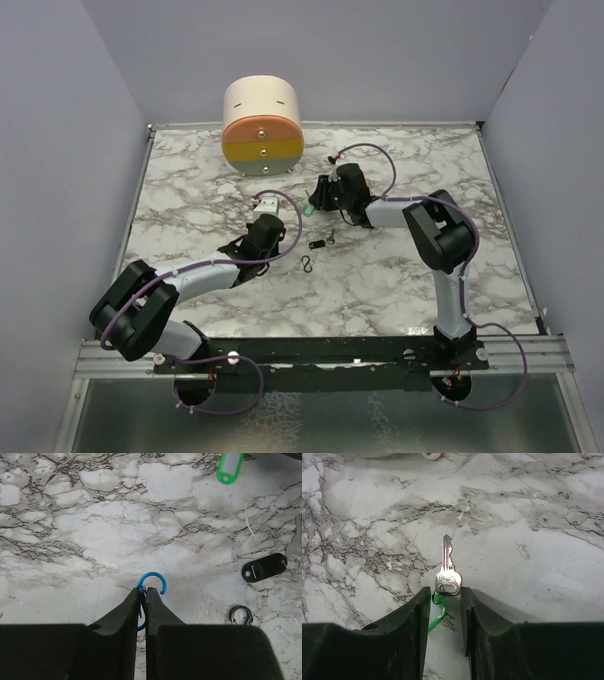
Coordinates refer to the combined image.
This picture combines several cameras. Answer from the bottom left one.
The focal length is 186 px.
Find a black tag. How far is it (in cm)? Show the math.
Location: (264, 566)
Edges: (242, 575), (287, 560)
Size in pixels = sqrt((287 - 242)^2 + (575 - 560)^2) = 47 px
Real size: about 5.0 cm
Distance = focal length * real size / size in pixels = 186 * 5.0 / 47 = 19.8 cm
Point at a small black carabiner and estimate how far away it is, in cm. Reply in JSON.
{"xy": [241, 615], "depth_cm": 18.9}
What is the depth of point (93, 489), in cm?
18.5
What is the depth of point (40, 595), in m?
0.179
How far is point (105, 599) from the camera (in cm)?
18.3
